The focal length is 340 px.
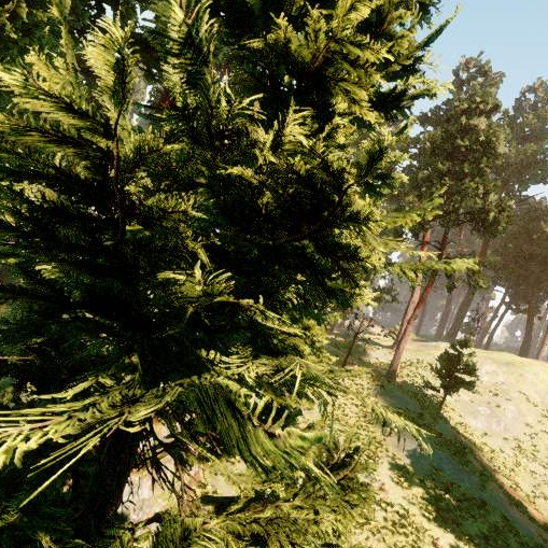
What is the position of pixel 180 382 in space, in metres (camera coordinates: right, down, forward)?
(-0.44, 0.50, 1.59)

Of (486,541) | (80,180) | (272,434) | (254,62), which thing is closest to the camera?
(272,434)

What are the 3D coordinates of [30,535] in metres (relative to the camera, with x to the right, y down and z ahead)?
(-2.03, 2.17, 2.82)

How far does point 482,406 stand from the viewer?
29.7 m

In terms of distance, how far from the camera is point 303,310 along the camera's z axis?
3586 mm

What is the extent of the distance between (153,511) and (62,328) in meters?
9.28

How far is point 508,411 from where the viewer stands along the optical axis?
29.3 metres

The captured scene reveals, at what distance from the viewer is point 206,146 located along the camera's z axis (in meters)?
2.52

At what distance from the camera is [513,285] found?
54.1 meters

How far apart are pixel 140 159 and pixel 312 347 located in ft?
6.07

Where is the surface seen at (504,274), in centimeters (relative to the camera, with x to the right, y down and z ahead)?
(3280, -6, 5054)

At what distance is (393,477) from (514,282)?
164 feet

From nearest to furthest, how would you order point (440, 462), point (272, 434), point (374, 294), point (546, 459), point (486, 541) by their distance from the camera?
point (272, 434), point (374, 294), point (486, 541), point (440, 462), point (546, 459)

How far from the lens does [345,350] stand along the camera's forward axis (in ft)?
108

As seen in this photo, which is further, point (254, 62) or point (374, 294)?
point (254, 62)

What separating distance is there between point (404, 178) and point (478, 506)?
1817cm

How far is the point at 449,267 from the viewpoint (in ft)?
13.4

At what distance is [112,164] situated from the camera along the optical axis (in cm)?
175

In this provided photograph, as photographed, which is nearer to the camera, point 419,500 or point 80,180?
point 80,180

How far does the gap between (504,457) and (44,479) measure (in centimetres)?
2997

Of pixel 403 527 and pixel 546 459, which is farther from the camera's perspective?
pixel 546 459

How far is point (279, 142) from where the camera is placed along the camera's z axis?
251 cm

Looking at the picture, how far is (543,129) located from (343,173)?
67410 mm
